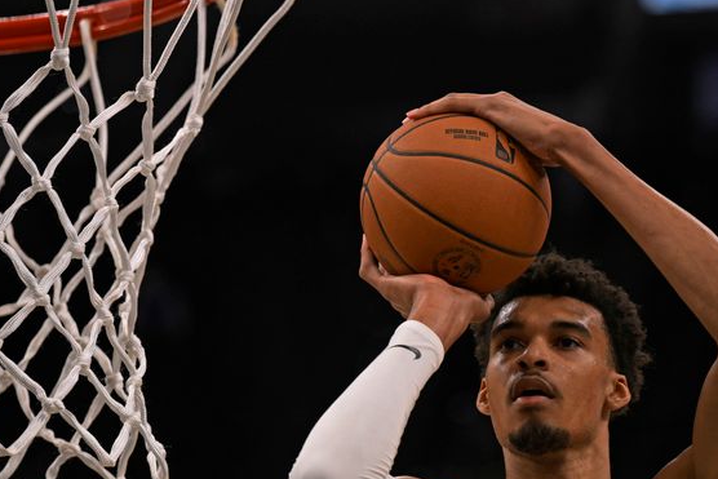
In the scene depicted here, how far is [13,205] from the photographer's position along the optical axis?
15.5 feet

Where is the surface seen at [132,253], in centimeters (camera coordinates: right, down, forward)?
(-47, 3, 511)

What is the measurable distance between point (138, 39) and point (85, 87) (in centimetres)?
104

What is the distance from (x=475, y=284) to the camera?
178 inches

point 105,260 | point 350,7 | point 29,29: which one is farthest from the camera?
point 350,7

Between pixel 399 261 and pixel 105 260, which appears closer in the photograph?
pixel 399 261

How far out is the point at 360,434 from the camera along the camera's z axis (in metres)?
4.00

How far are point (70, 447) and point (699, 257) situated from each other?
121cm

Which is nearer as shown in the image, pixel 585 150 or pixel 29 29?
pixel 585 150

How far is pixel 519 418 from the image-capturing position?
4.98 m

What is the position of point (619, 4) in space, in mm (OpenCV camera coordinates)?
(1866, -1685, 17826)

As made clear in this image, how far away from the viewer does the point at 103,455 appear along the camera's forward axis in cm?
448

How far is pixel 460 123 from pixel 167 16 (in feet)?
3.65

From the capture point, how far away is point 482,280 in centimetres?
451

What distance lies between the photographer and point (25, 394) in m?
5.65

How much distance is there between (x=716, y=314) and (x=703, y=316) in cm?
4

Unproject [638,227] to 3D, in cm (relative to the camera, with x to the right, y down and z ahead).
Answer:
(52, -2, 460)

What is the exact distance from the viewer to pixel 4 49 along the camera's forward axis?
5.62 meters

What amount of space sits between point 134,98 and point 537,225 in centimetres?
85

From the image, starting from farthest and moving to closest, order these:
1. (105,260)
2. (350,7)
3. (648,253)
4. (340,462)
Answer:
(350,7) → (105,260) → (648,253) → (340,462)

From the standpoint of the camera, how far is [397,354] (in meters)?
4.23

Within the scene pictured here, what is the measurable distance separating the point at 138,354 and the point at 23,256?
964 mm

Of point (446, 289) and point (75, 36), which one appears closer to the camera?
point (446, 289)
